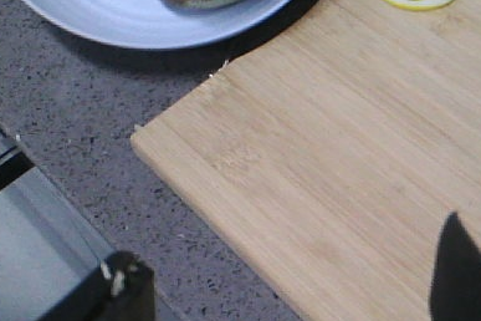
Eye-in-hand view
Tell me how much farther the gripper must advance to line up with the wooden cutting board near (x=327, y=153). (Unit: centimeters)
19.9

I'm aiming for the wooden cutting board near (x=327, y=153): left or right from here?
right

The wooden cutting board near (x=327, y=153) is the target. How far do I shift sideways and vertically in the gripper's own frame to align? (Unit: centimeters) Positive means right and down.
[2.3, 5.7]

